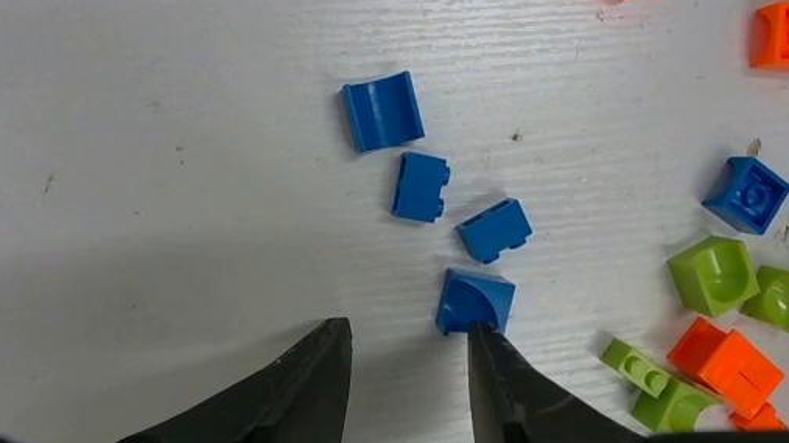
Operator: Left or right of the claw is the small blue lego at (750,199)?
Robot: Right, judging by the image.
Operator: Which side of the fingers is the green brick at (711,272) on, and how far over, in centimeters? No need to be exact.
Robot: Close to 8 cm to the right.
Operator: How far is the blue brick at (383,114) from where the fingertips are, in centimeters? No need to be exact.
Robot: 5 cm.
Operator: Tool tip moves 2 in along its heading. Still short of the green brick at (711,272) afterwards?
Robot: no
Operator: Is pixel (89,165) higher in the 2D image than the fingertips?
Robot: Yes.
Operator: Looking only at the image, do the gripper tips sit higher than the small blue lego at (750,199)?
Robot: No.
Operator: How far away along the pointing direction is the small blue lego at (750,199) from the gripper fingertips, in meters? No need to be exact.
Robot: 0.04 m ahead.
